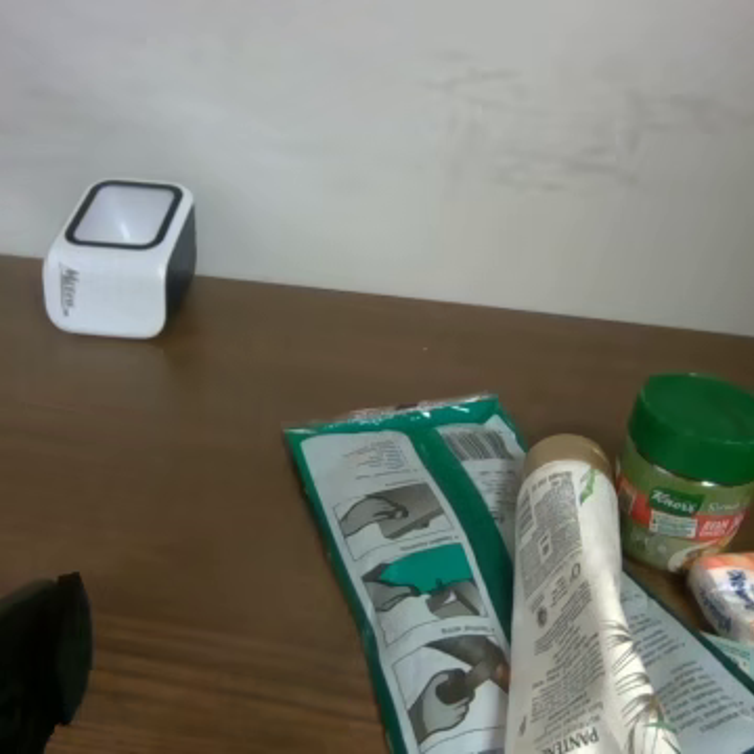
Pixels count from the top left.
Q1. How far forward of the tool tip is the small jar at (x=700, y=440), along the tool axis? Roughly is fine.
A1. Approximately 19 cm.

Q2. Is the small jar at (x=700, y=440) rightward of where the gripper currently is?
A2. Yes.

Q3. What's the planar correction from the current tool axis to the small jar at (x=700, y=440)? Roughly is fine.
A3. Right 13 cm, down 8 cm.

